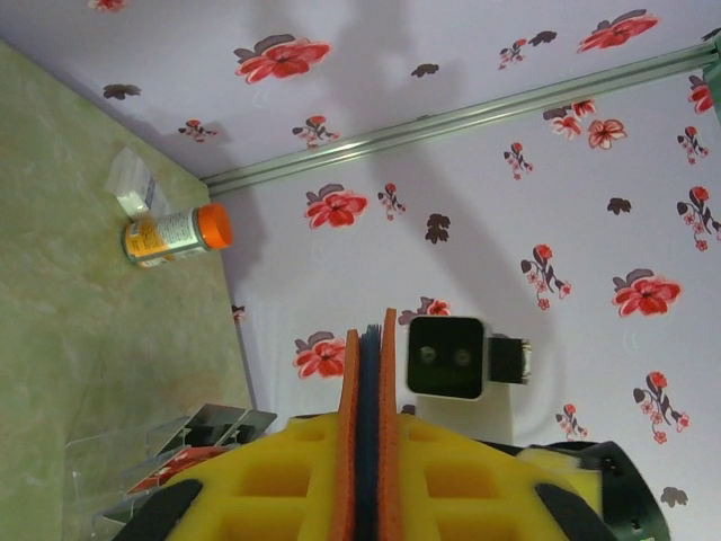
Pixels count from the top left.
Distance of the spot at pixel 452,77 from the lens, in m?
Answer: 0.698 m
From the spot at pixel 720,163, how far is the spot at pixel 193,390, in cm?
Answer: 97.1 cm
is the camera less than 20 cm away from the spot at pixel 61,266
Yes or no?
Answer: No
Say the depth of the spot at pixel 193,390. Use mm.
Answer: 567 mm
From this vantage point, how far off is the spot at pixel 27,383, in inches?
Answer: 12.7 in
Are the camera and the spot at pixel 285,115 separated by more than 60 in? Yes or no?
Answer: No
